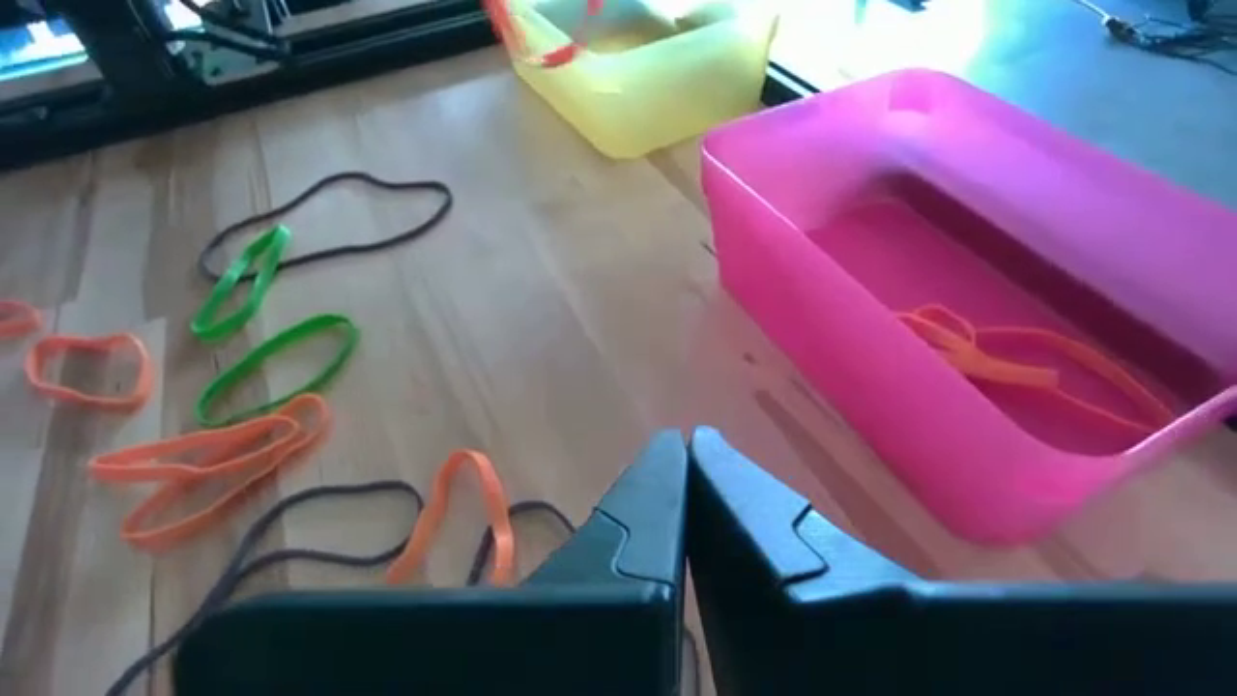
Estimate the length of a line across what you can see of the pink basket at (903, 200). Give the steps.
Actual size ≈ 13.7 cm
Edge pixels: (832, 401), (1101, 151)
Apparent size = √((1101 − 832)² + (401 − 151)²) = 367 px
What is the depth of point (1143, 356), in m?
0.238
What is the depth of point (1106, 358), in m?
0.243
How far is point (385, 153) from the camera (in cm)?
39.8
